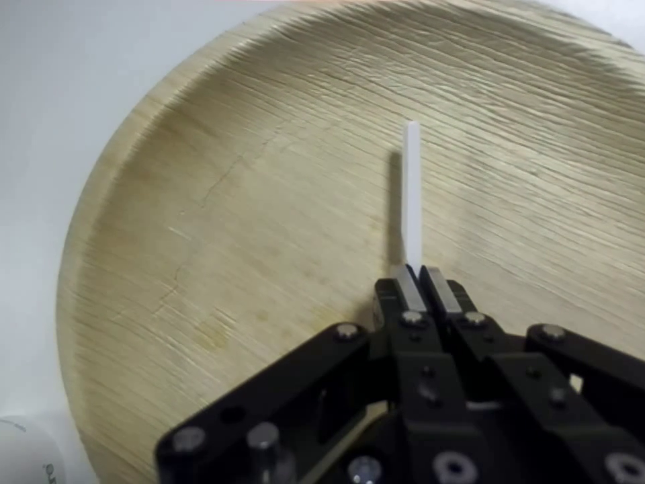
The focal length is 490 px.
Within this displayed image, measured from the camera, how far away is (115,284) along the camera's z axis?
19.6 cm

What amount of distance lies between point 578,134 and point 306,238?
10.5 centimetres

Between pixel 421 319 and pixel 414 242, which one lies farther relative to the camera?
pixel 414 242

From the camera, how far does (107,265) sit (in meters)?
0.193

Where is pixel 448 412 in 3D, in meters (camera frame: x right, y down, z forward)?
(0.023, 0.031, 0.089)

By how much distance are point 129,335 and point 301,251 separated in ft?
0.254

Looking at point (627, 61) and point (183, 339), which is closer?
point (627, 61)

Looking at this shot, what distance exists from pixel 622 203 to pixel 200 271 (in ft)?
0.520

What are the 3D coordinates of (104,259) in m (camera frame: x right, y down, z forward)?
(-0.084, 0.007, 0.192)

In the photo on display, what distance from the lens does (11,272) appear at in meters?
0.228

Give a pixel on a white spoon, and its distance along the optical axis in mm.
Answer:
[412,194], 175 mm

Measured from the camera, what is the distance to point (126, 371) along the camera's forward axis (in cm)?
20.1

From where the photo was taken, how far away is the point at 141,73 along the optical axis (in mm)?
216

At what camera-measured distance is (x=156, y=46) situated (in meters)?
0.215

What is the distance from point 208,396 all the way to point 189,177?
89 millimetres

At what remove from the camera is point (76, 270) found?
7.39 inches

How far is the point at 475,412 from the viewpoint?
0.306 ft
